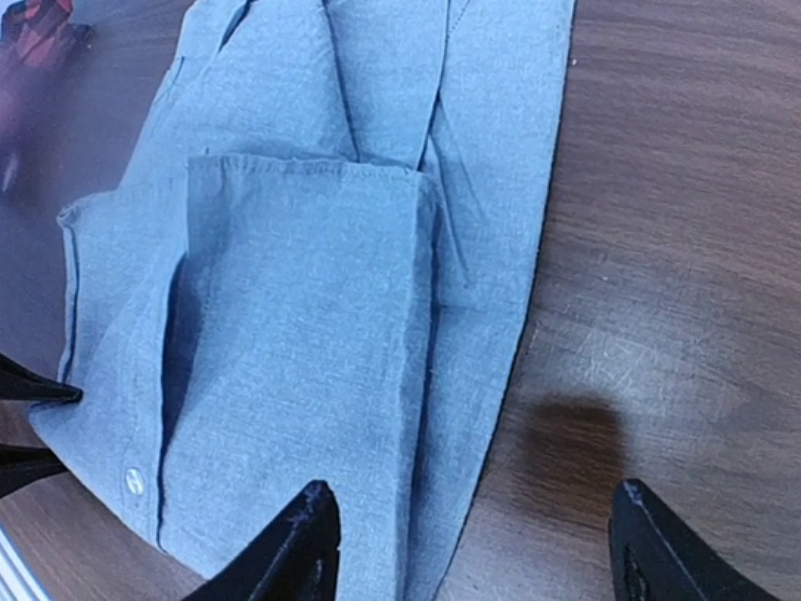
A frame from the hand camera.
Q: In this image, is the white button at [132, 476] less than 0.11 m from the tips of the fingers?
A: no
Q: how far is the grey cloth at [303, 272] away from the gripper tips
A: 0.130 m
